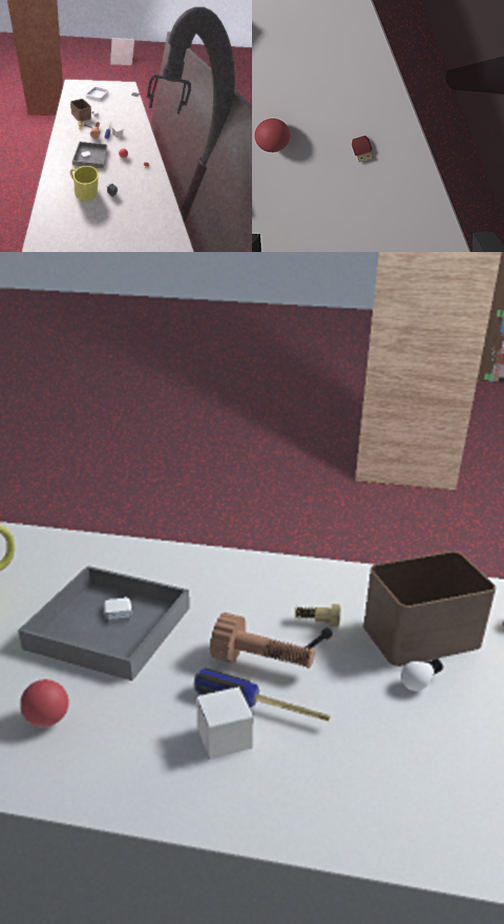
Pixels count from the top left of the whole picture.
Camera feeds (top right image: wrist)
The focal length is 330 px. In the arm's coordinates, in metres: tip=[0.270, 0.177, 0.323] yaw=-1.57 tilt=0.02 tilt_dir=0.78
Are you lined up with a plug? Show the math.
Plug: pixel (362, 148)
Spot straight below the gripper: (382, 140)
Gap right in the picture ≈ -0.025 m
Gap up in the picture ≈ -0.009 m
Picture right, in the arm's axes = (cos(yaw), sin(yaw)) = (cos(-1.57), sin(-1.57)) = (0.001, -1.000)
Picture up, in the arm's axes = (-sin(yaw), cos(yaw)) = (1.000, 0.001)
Move = gap right · picture right + gap up · picture up = -0.025 · (0.001, -1.000) + (-0.009) · (1.000, 0.001) = (-0.009, 0.025) m
Target = tip + move = (0.270, 0.177) + (-0.009, 0.025) = (0.261, 0.202) m
Distance to move = √((-0.009)² + 0.025²) = 0.027 m
Lined up (within 0.02 m)? 0.027 ≥ 0.02, so no
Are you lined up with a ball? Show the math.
Ball: pixel (272, 135)
Spot straight below the gripper: (382, 140)
Gap right in the picture ≈ -0.127 m
Gap up in the picture ≈ 0.015 m
Picture right, in the arm's axes = (cos(yaw), sin(yaw)) = (cos(-1.57), sin(-1.57)) = (0.001, -1.000)
Picture up, in the arm's axes = (-sin(yaw), cos(yaw)) = (1.000, 0.001)
Move = gap right · picture right + gap up · picture up = -0.127 · (0.001, -1.000) + 0.015 · (1.000, 0.001) = (0.015, 0.127) m
Target = tip + move = (0.270, 0.177) + (0.015, 0.127) = (0.285, 0.304) m
Distance to move = √(0.015² + 0.127²) = 0.128 m
Lined up (within 0.02 m)? 0.128 ≥ 0.02, so no
